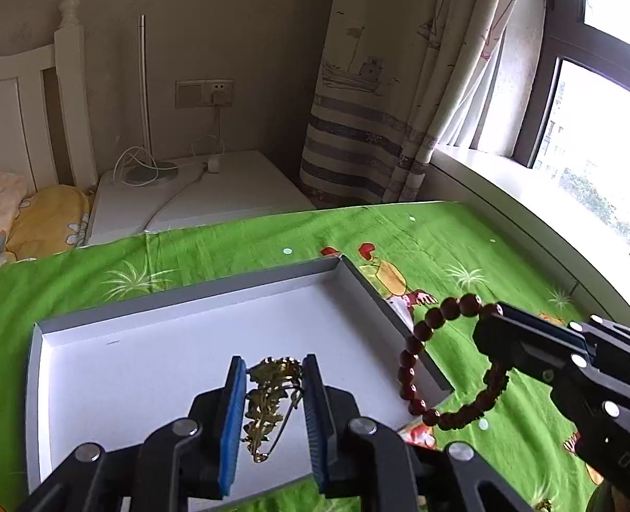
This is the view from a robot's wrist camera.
> Where in the image can you see a gold brooch?
(271, 403)
> distance camera the surface at (441, 229)
No need to be exact.
47 centimeters
> Give the pixel coordinates of a shallow white tray.
(150, 356)
